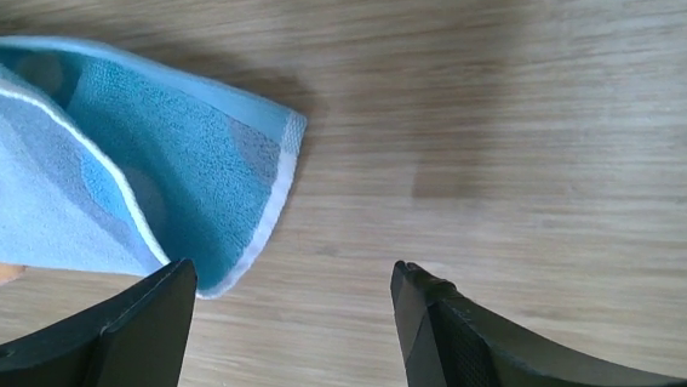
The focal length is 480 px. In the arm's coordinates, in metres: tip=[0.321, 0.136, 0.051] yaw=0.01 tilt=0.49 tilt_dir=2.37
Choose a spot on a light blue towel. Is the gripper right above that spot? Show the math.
Light blue towel: at (66, 152)
Going straight down, the gripper lands at: (330, 208)
Offset right in the picture: about -0.099 m
Offset up in the picture: about 0.018 m
Picture right, in the arm's axes = (cos(yaw), sin(yaw)) = (cos(0.01), sin(0.01)) = (1.000, 0.010)
Picture up, in the arm's axes = (-sin(yaw), cos(yaw)) = (-0.010, 1.000)
Move = offset right * picture right + offset up * picture up = -0.099 * (1.000, 0.010) + 0.018 * (-0.010, 1.000) = (-0.099, 0.017) m
New position = tip + move = (0.321, 0.136) + (-0.099, 0.017) = (0.222, 0.153) m
Length of the move = sqrt((-0.099)^2 + 0.017^2) = 0.100 m
Lined up (within 0.02 m)? 0.100 >= 0.02, so no
